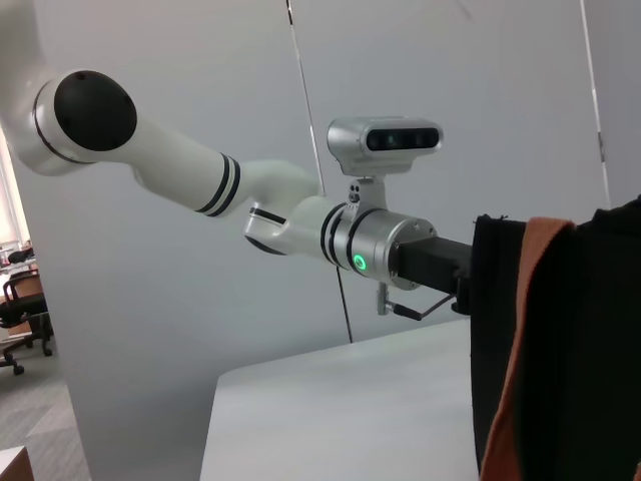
Pixel <243, 443> sits 0.61 meters from the camera.
The scene depth at pixel <249, 41> is 0.79 meters.
The distance from the camera to pixel <143, 344> is 0.83 meters.
From where the picture was taken, pixel <193, 182> is about 0.50 meters away.
The picture puts pixel <579, 18> at a depth of 0.84 meters.
